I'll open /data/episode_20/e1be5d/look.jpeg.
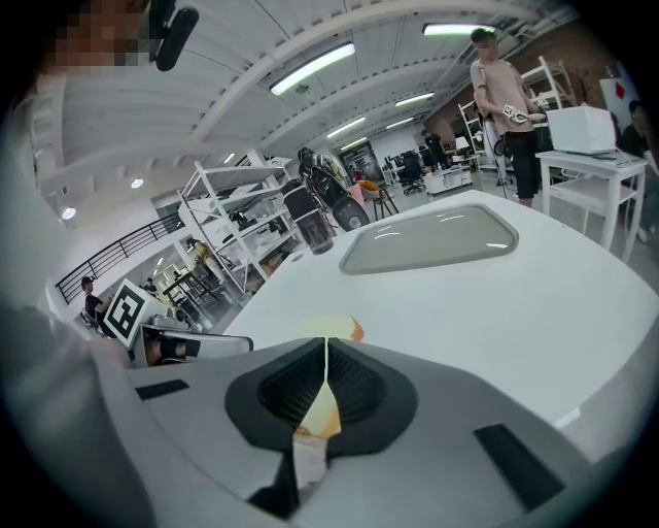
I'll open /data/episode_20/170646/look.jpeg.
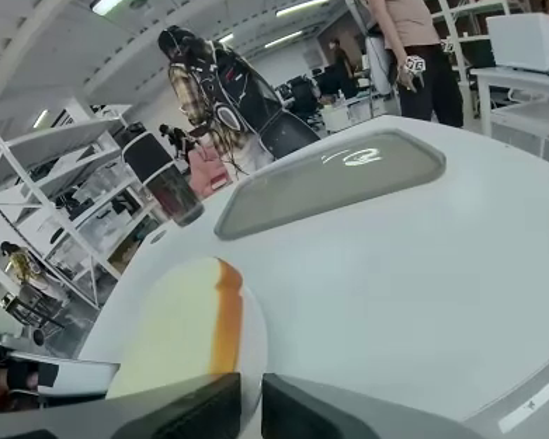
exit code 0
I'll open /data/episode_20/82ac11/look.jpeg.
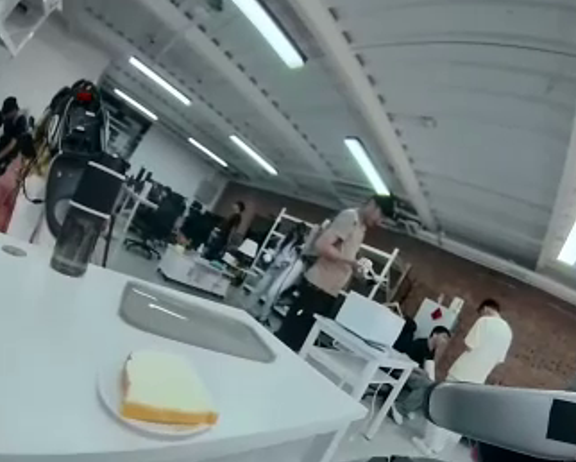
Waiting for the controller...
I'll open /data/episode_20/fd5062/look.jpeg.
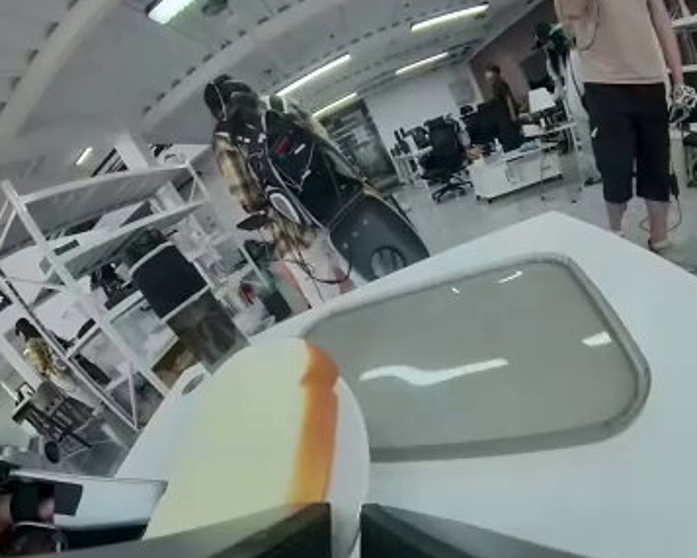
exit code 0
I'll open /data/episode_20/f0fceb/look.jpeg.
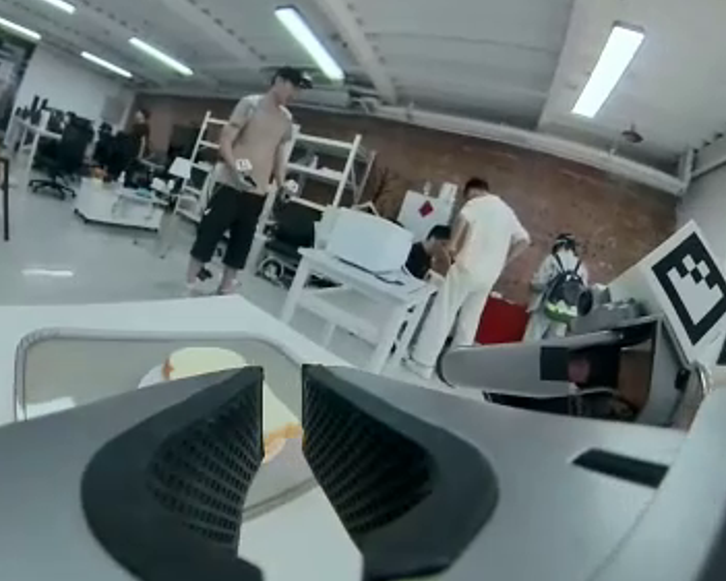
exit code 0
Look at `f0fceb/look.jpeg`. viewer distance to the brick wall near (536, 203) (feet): 12
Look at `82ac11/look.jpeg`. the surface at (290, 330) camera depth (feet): 7
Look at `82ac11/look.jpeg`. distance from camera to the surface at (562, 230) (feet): 7
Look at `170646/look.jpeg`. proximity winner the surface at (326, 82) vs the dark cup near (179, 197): dark cup near (179, 197)
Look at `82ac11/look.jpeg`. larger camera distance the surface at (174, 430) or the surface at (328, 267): surface at (328, 267)
